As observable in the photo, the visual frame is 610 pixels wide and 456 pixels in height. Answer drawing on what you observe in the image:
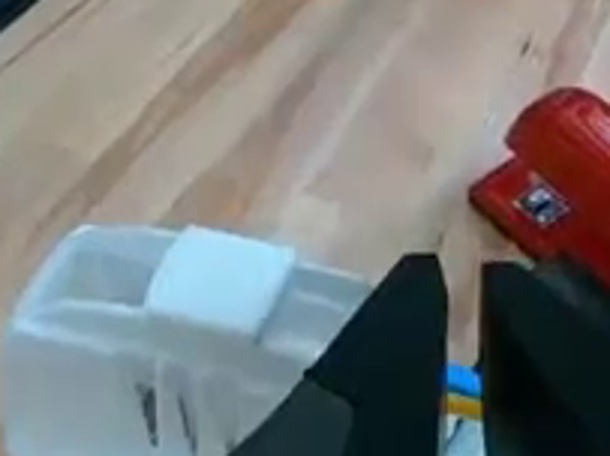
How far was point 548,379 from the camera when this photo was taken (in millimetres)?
74

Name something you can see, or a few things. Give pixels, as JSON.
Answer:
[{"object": "spray bottle", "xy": [163, 346]}]

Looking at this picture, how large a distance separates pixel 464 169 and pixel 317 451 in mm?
365

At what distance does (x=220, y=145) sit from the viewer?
439 mm

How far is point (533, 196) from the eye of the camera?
1.232 ft

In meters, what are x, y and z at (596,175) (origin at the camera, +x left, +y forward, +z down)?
(-0.105, 0.338, -0.019)

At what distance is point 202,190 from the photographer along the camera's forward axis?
0.422 m

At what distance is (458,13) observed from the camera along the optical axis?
496mm

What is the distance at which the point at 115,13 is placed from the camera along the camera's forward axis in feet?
1.668

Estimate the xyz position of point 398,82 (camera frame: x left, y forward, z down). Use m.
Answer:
(-0.046, 0.462, -0.071)

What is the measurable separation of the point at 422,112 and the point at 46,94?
180mm

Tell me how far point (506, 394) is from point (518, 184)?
1.024ft

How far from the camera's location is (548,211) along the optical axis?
0.366m

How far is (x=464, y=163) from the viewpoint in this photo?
0.422 m
